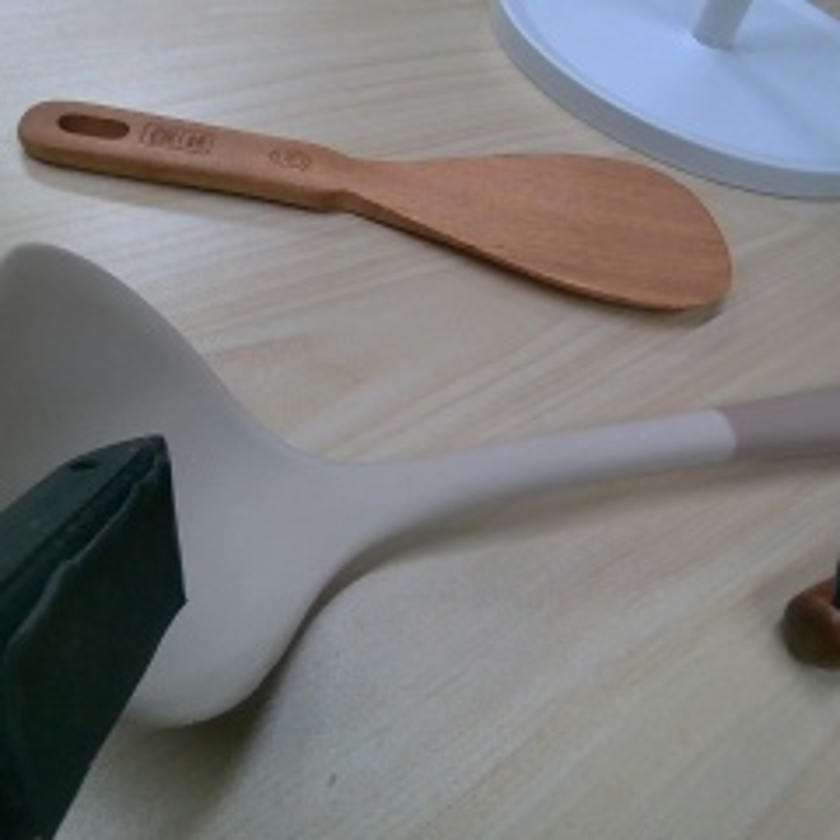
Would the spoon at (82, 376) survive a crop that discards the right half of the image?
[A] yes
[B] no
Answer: A
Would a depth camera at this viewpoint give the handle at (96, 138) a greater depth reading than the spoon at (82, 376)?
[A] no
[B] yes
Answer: B
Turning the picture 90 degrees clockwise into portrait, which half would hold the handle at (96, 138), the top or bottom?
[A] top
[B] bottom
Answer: A
